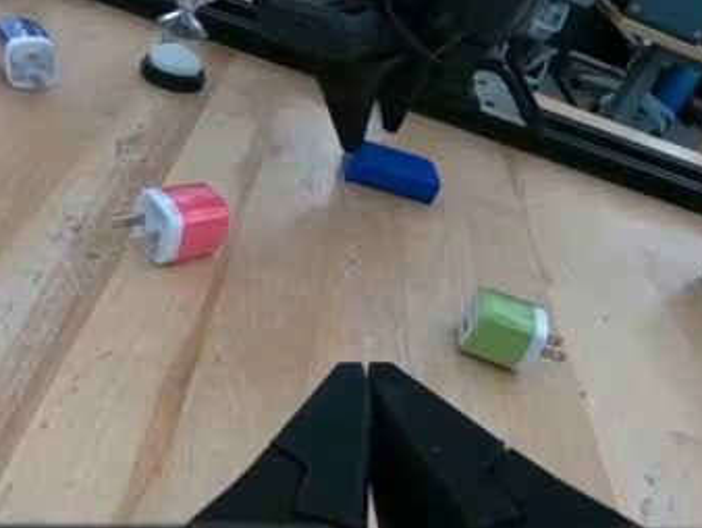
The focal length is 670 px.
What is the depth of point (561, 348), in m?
0.366
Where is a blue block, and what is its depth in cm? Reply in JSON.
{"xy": [385, 167], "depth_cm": 43.6}
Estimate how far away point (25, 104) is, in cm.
38.7
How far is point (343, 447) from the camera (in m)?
0.073
